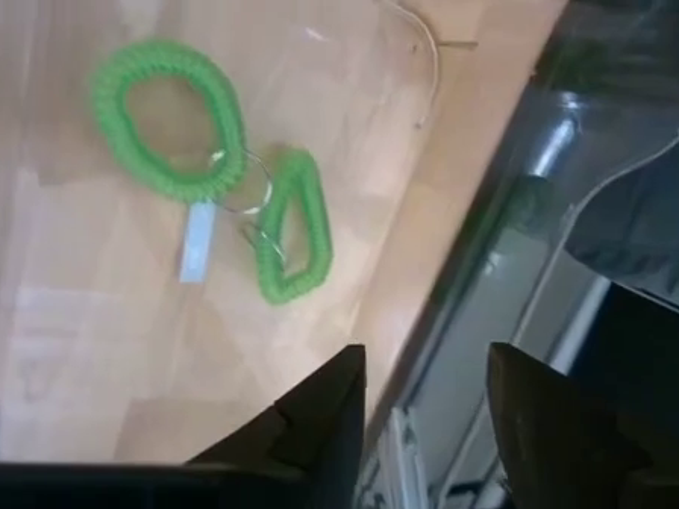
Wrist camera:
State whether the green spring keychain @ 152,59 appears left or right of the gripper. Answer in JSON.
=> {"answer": "left"}
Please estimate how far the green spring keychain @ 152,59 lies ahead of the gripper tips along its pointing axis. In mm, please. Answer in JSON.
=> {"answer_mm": 74}
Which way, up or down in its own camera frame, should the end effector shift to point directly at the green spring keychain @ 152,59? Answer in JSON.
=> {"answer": "up"}
